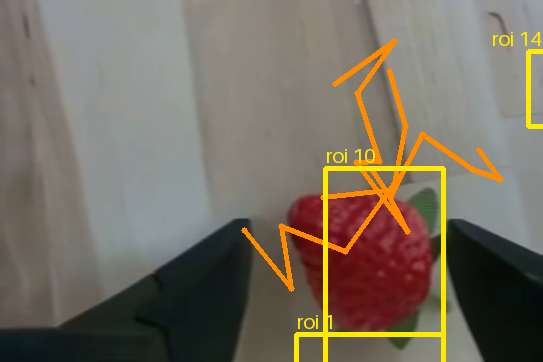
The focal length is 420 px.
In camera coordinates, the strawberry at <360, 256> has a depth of 4 inches.
